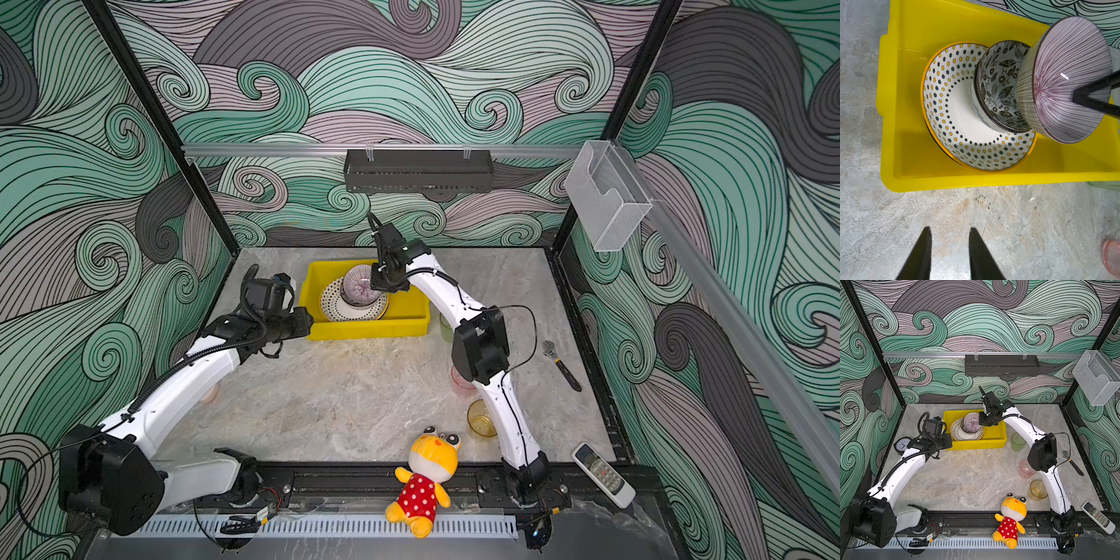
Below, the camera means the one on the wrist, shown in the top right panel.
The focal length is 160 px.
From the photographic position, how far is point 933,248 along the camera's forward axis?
0.746ft

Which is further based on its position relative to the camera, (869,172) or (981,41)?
(981,41)

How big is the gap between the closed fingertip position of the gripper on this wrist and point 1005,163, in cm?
17.2

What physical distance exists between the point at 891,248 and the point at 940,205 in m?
0.088

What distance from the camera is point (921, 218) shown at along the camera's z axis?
0.749ft

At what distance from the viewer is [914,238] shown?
0.716 ft

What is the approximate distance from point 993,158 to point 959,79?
13.7 cm

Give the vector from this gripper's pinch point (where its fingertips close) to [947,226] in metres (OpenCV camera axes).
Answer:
(-0.033, 0.077, 0.153)

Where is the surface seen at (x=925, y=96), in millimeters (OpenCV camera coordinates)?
(-76, -56, 207)

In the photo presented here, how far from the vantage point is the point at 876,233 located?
197 mm

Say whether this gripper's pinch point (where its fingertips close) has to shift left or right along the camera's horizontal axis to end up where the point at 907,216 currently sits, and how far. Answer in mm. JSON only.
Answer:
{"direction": "left", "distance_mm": 90}

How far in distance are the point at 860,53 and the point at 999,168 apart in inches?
11.42

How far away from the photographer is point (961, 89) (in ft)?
0.872

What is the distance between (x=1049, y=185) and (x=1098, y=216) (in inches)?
5.44

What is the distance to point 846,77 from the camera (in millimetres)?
220

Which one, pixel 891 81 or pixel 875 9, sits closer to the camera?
pixel 891 81

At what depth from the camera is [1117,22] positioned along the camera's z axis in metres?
0.550

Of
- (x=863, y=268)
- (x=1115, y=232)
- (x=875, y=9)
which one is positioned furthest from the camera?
(x=1115, y=232)

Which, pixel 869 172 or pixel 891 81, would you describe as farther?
pixel 869 172

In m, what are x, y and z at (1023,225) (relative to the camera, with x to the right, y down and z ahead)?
(0.077, 0.148, 0.307)

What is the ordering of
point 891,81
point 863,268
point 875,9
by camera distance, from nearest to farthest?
point 891,81 < point 863,268 < point 875,9

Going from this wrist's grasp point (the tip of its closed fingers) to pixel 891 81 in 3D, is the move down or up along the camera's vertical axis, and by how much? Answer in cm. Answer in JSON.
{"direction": "up", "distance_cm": 11.3}

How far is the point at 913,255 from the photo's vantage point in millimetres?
63

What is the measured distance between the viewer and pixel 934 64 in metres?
0.227

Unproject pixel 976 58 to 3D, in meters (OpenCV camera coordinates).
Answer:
(-0.008, -0.135, 0.286)

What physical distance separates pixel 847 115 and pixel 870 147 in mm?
59

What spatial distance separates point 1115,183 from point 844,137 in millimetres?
476
